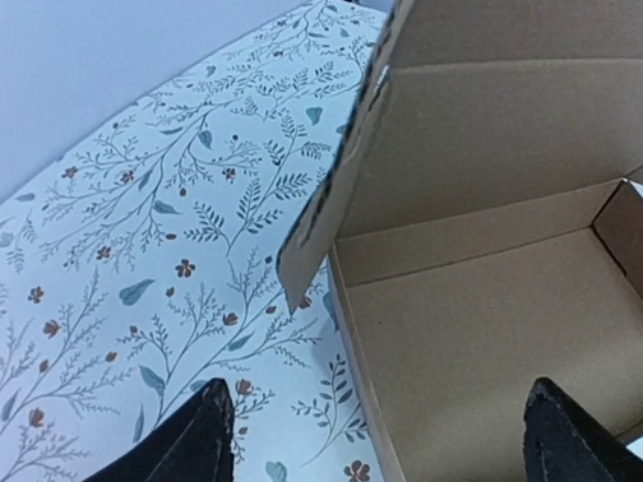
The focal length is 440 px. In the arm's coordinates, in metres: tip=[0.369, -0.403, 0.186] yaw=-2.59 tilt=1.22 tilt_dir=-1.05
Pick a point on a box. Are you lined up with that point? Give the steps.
Box: at (568, 54)
Going straight down, the gripper lands at: (356, 480)
Offset right in the picture ~ 0.052 m
Offset up in the picture ~ 0.082 m
Picture right, in the arm's axes = (cos(yaw), sin(yaw)) = (cos(-2.59), sin(-2.59)) = (-0.852, -0.524)
Picture up, in the arm's axes = (-sin(yaw), cos(yaw)) = (0.524, -0.852)
Move = offset right * picture right + offset up * picture up = 0.052 * (-0.852, -0.524) + 0.082 * (0.524, -0.852) = (-0.001, -0.097) m
Target = tip + move = (0.369, -0.403) + (-0.001, -0.097) = (0.368, -0.500) m
Distance to move = sqrt((-0.001)**2 + (-0.097)**2) = 0.097 m
Lined up (within 0.02 m)? 0.097 >= 0.02, so no
